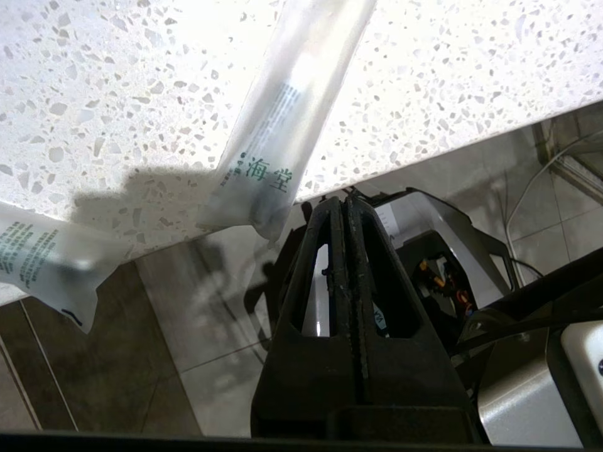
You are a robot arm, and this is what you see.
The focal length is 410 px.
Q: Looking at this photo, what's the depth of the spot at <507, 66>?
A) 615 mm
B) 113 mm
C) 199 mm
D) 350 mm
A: C
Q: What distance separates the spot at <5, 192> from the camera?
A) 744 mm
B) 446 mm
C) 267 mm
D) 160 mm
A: D
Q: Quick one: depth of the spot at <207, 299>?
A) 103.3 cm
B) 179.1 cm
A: A
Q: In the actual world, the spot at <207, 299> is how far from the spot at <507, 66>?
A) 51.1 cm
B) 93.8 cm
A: B
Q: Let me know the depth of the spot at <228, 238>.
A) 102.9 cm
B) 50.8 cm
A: A
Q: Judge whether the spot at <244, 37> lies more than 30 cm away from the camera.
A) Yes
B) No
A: B
